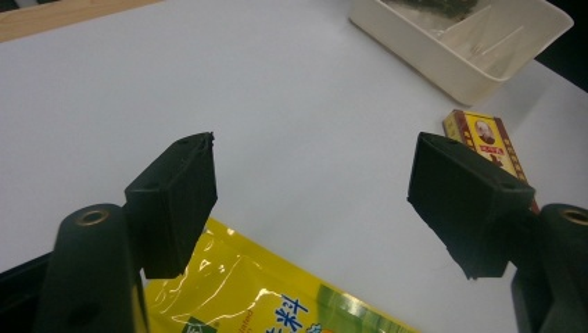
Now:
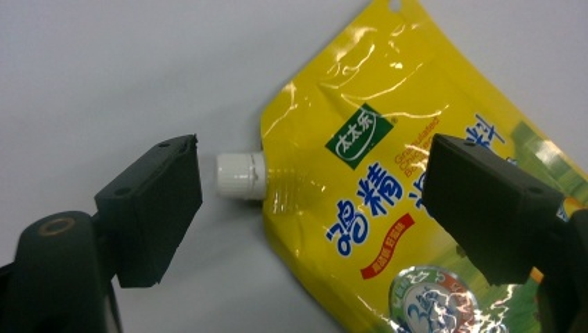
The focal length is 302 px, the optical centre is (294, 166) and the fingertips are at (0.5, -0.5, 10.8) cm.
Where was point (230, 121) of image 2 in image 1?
out of view
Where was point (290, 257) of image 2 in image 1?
out of view
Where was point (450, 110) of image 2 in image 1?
[260, 299]
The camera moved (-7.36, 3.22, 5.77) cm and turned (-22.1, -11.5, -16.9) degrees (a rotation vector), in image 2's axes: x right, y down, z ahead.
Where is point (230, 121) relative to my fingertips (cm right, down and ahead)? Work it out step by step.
Match in image 1: out of view, so can't triangulate
Estimated depth ≈ 14.9 cm
Right of the camera = (x − centre x) × depth / focal length = (230 − 294) × 14.9 / 302 = -3.2 cm
Down from the camera = (y − centre y) × depth / focal length = (121 − 166) × 14.9 / 302 = -2.2 cm
From the fingertips = (right, down, depth) − fingertips = (-3.2, -2.2, 14.9) − (0.5, -0.5, 10.8) = (-3.7, -1.7, 4.1) cm
If I closed now, would that point be between the fingertips? no
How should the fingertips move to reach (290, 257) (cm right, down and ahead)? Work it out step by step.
Match in image 1: out of view, so can't triangulate
Estimated depth ≈ 13.6 cm
Right of the camera = (x − centre x) × depth / focal length = (290 − 294) × 13.6 / 302 = -0.2 cm
Down from the camera = (y − centre y) × depth / focal length = (257 − 166) × 13.6 / 302 = 4.1 cm
From the fingertips = (right, down, depth) − fingertips = (-0.2, 4.1, 13.6) − (0.5, -0.5, 10.8) = (-0.7, 4.6, 2.8) cm
If I closed now, would that point be between the fingertips? no
